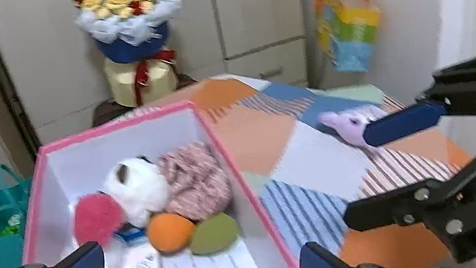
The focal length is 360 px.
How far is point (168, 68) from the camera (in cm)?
96.6
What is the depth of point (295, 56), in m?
1.335
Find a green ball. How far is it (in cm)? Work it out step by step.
Pixel: (213, 234)
Endpoints: (204, 220), (222, 252)
Size in pixels = √((222 − 204)² + (252 − 220)²) = 37 px
True size ≈ 3.8 cm
Distance = focal length × true size / size in pixels = 360 × 3.8 / 37 = 37.0 cm
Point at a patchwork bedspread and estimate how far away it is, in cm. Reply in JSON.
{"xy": [256, 134], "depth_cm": 53.3}
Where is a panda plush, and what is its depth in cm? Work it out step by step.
Pixel: (136, 188)
Endpoints: (117, 163), (158, 212)
Size in pixels = √((158 − 117)² + (212 − 163)²) = 64 px
True size ≈ 6.8 cm
Distance = focal length × true size / size in pixels = 360 × 6.8 / 64 = 38.2 cm
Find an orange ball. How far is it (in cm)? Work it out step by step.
Pixel: (170, 232)
Endpoints: (148, 223), (189, 243)
Size in pixels = √((189 − 148)² + (243 − 223)²) = 46 px
True size ≈ 4.8 cm
Distance = focal length × true size / size in pixels = 360 × 4.8 / 46 = 37.6 cm
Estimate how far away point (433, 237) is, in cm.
33.4
